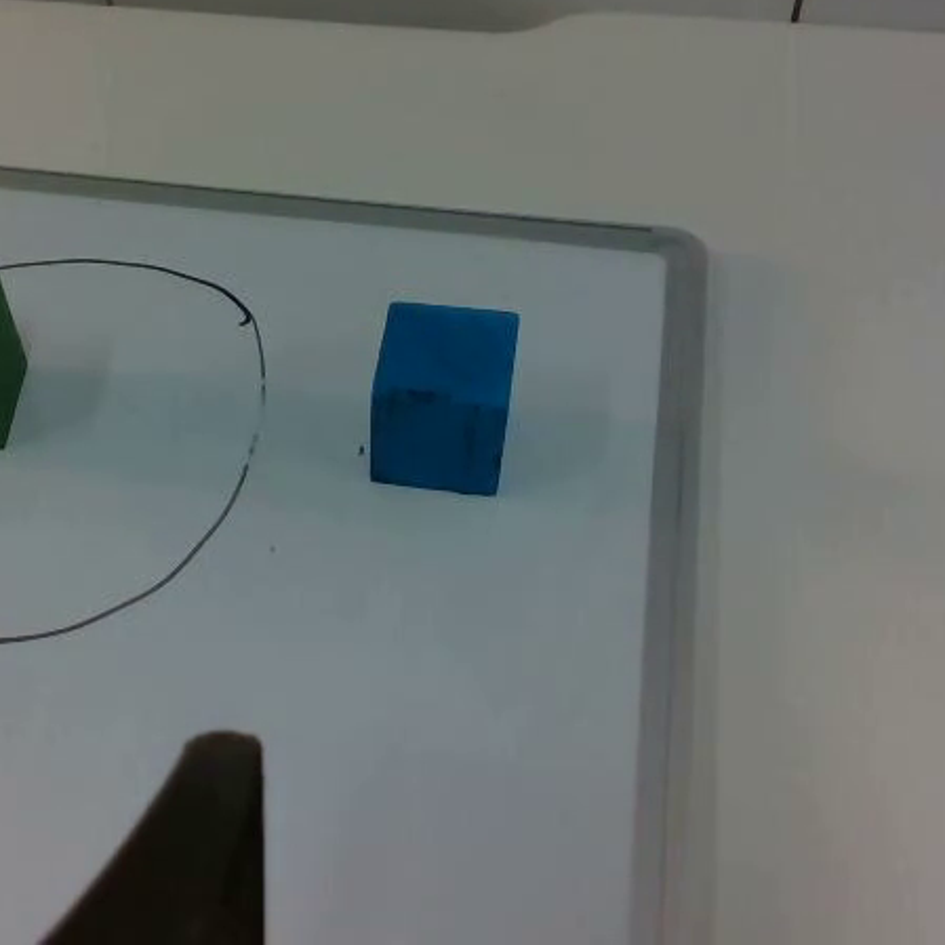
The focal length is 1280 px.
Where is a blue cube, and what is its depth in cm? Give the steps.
Location: (449, 356)
Opposite edges: (430, 487), (451, 307)
Apparent span = √((451 − 430)² + (487 − 307)²) = 181 px
Physical span ≈ 6.7 cm
Depth = focal length × physical span / apparent span = 1280 × 6.7 / 181 = 47.4 cm
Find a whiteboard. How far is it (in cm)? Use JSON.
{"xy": [443, 661], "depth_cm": 43.2}
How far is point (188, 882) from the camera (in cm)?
9.0
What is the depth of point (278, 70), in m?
0.686
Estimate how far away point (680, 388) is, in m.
0.511
